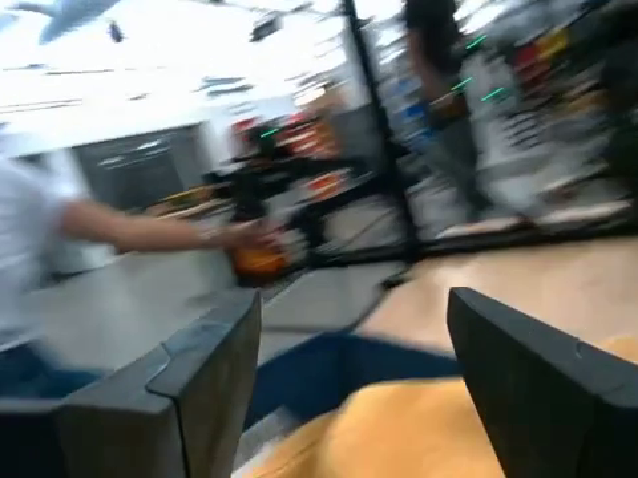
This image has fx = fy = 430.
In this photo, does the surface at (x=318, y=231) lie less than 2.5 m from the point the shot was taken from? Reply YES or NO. YES
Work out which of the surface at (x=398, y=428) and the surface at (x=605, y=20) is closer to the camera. surface at (x=398, y=428)
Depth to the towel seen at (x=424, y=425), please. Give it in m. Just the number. 0.223
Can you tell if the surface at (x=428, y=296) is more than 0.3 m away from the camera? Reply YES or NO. YES
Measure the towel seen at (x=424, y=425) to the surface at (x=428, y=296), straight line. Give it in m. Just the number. 0.485
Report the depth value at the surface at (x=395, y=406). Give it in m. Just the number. 0.237
